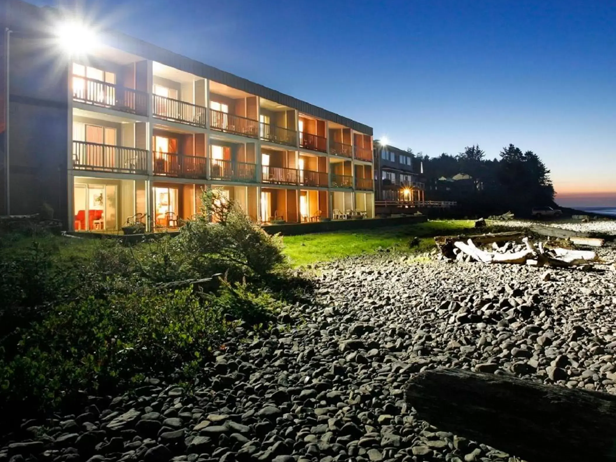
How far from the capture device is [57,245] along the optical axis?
474 inches

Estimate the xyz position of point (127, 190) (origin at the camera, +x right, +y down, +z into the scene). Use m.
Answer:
(-7.39, -1.65, 19.55)

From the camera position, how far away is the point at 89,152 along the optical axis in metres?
17.5

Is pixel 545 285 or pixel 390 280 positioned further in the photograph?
pixel 390 280

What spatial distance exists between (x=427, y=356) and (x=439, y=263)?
6.89 m

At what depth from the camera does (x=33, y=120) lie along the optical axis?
636 inches

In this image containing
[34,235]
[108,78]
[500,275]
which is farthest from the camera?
[108,78]

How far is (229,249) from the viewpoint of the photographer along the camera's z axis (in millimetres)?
9506

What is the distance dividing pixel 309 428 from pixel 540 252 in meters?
9.08

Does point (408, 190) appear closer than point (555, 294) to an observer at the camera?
No

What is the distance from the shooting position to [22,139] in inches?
627

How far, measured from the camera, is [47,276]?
279 inches

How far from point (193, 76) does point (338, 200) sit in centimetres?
1539

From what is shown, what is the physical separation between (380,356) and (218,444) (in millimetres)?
2309

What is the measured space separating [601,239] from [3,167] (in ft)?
67.7

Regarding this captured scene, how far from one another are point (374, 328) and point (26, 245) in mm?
9602

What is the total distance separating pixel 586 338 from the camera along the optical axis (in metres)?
5.30

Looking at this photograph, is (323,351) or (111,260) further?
(111,260)

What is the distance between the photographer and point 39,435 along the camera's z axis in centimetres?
354

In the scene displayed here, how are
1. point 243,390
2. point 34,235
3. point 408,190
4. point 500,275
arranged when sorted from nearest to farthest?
point 243,390
point 500,275
point 34,235
point 408,190

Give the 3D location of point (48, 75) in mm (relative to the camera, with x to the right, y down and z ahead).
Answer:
(-8715, -5249, 16457)

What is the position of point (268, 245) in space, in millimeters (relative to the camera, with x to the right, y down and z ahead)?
(-822, 323, 9854)

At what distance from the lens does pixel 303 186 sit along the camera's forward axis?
28.4m
